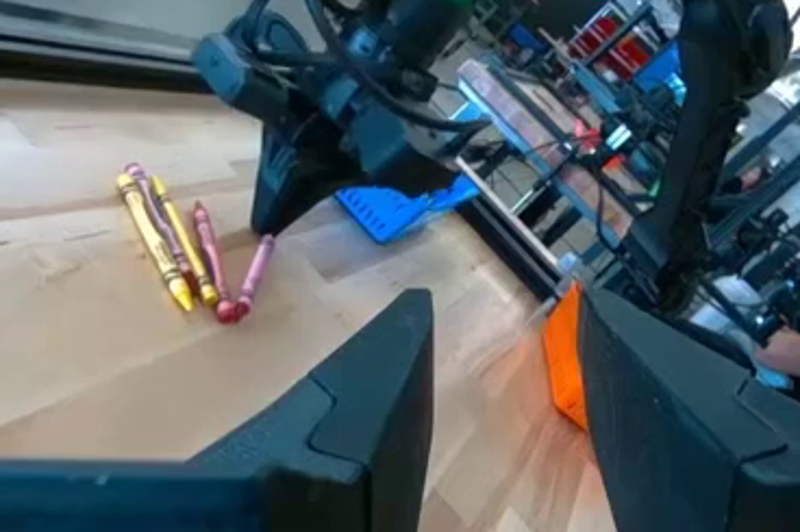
### Can you tell me the distance from the gripper's fingers to the red crayon at (225, 309)?
(A) 28.7 cm
(B) 58.1 cm
(C) 117.8 cm
A

### By how much, and which way, is the yellow crayon at (129, 187) off to the side of the gripper?
(A) 18.4 cm to the left
(B) 18.4 cm to the right
A

### Going 10 cm along the direction the fingers point: short of the yellow crayon at (129, 187) still?
(A) No
(B) Yes
B

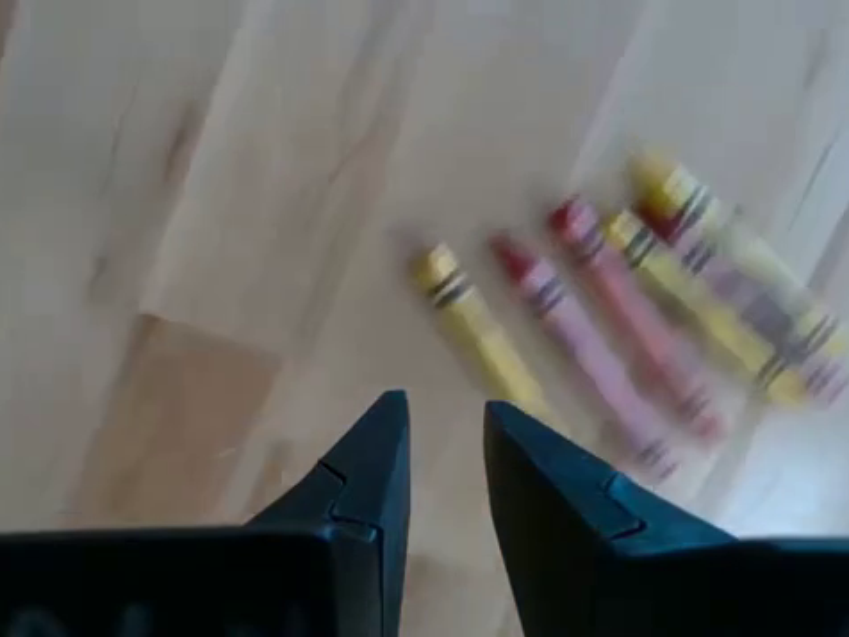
### Can you tell me the distance from the gripper's fingers to the red crayon at (671, 364)?
(A) 8.9 cm
(B) 4.6 cm
A

### By how much, and which way, is the yellow crayon at (473, 329) off to the side of the gripper in cm?
0.8 cm to the right

### Going 3 cm along the direction the fingers point: short of the yellow crayon at (473, 329) still?
(A) Yes
(B) No
A

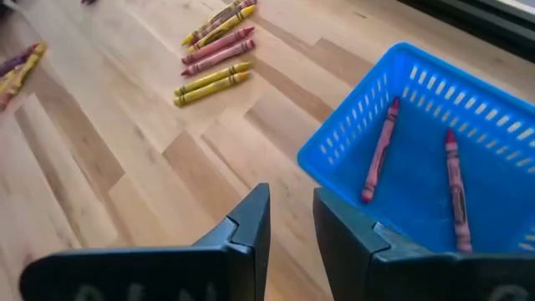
### Can you tell me the distance from the gripper's fingers to the blue basket at (448, 100)?
(A) 15.2 cm
(B) 29.3 cm
A

### By how much, and which way, is the yellow crayon at (185, 99) off to the side of the gripper?
(A) 10.8 cm to the right
(B) 10.8 cm to the left
B

### Going 50 cm along the direction the fingers point: short of the yellow crayon at (185, 99) still?
(A) Yes
(B) No
B

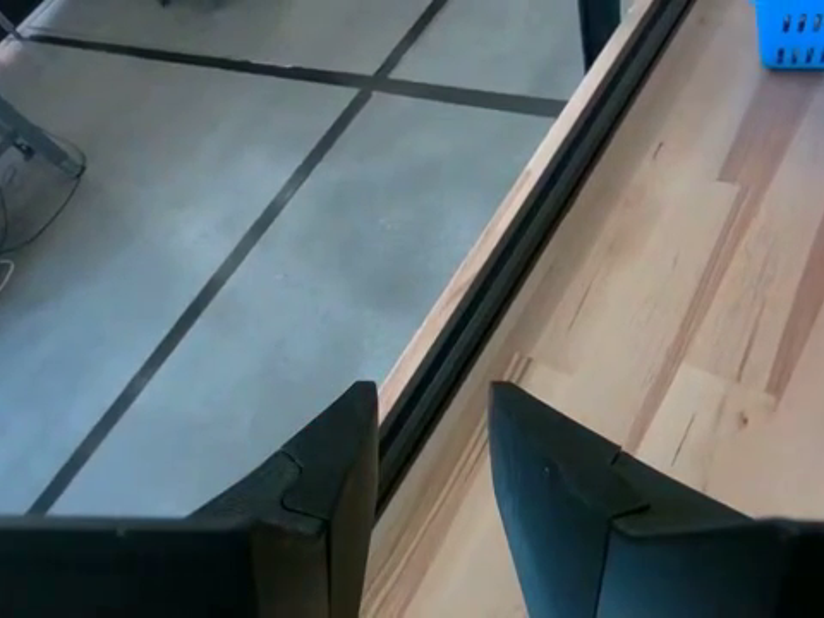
### Can you tell me the distance from the gripper's fingers to the blue basket at (817, 33)?
(A) 20.9 cm
(B) 12.4 cm
(C) 58.8 cm
(D) 35.0 cm
D

